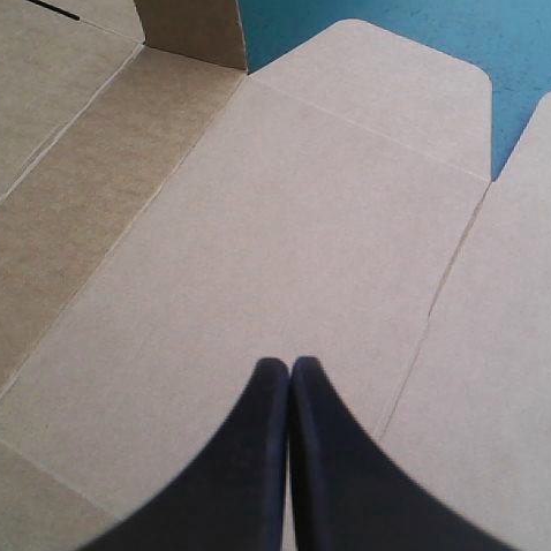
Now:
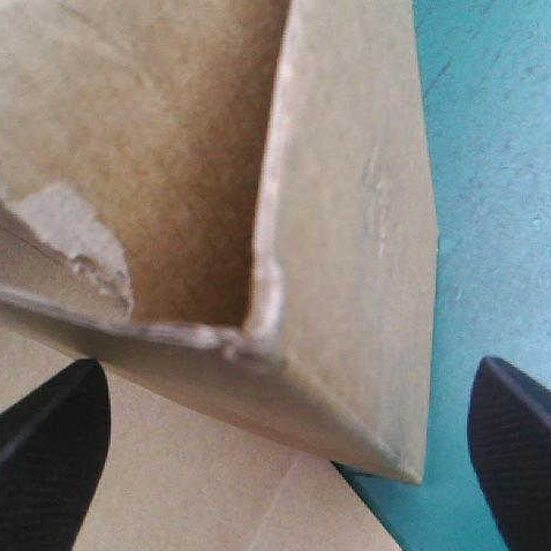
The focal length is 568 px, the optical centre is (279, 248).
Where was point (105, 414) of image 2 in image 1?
on the gripper
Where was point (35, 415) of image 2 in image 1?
on the gripper
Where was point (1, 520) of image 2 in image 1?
on the gripper
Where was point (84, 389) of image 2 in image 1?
on the gripper
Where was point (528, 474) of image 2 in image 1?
on the gripper
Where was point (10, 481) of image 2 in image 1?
on the gripper
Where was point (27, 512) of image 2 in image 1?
on the gripper
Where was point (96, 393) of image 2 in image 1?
on the gripper
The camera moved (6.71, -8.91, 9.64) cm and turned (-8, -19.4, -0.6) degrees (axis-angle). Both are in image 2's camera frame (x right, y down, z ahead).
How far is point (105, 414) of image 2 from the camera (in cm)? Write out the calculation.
Same point in image 1: it moves with the camera, so can't triangulate
Depth by eye ≈ 12.0 cm
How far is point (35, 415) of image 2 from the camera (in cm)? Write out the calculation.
Same point in image 1: it moves with the camera, so can't triangulate
Depth by eye ≈ 9.3 cm
